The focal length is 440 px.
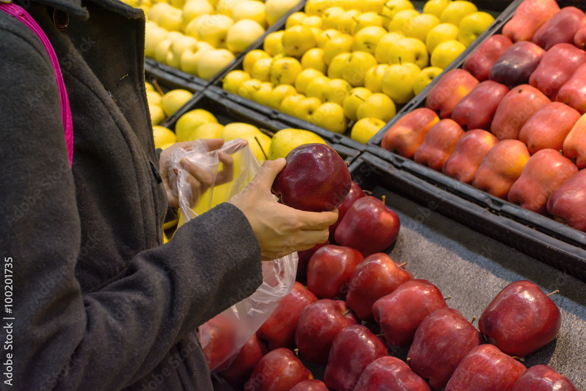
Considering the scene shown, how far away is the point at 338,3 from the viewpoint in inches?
127

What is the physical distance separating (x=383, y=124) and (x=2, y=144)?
2.11 metres

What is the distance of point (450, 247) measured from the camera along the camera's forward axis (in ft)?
5.88

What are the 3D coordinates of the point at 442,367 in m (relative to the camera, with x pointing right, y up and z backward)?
(0.45, -0.51, -1.31)

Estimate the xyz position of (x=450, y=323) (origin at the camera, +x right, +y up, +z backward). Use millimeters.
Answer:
(481, -389, -1333)

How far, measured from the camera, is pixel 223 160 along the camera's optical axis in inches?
67.7

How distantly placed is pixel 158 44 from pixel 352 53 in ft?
6.20

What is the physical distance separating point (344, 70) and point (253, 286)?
7.00 ft

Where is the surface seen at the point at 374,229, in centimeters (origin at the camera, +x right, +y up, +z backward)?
(34, -14, -180)

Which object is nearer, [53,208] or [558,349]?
[53,208]

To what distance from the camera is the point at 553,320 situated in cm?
129

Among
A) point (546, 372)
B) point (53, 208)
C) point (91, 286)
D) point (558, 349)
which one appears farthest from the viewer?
point (558, 349)

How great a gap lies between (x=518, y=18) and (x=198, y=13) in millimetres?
2658

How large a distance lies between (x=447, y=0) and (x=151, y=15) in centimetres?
281

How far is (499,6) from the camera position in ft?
8.39

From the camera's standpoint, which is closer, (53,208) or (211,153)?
(53,208)

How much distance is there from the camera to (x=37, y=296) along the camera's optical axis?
60 cm

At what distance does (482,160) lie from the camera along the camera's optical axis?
1841 mm

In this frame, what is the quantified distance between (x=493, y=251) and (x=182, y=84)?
8.53ft

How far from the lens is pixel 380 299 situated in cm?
152

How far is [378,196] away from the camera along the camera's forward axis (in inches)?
86.0

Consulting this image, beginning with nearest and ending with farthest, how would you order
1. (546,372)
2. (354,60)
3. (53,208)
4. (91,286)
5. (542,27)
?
(53,208)
(91,286)
(546,372)
(542,27)
(354,60)

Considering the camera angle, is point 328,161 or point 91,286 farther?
point 328,161
